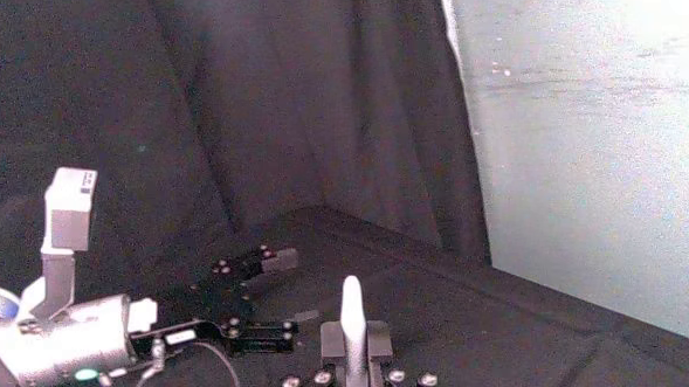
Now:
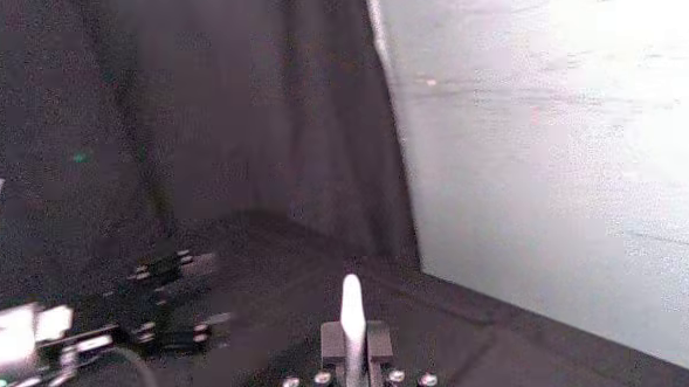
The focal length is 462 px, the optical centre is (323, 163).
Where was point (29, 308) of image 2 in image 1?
[119, 299]
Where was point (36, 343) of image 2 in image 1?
[128, 334]
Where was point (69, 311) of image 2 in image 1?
[155, 304]
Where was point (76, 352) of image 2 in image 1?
[164, 345]
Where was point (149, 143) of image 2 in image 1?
[217, 138]
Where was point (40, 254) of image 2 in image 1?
[115, 246]
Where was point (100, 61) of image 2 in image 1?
[171, 57]
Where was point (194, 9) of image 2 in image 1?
[262, 3]
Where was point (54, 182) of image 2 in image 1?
[129, 176]
